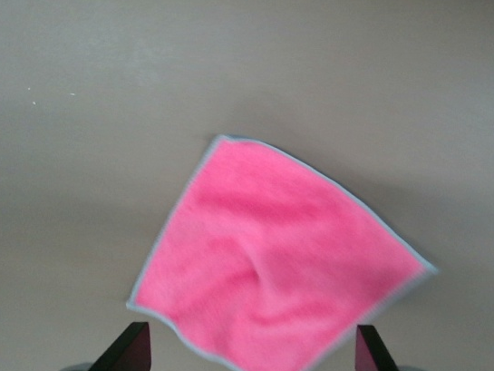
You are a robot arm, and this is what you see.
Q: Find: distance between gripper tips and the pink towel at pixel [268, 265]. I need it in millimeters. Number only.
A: 188
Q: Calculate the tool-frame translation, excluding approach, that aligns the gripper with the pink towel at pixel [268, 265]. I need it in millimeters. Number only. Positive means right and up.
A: 2, -24
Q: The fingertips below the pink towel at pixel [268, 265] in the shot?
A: yes
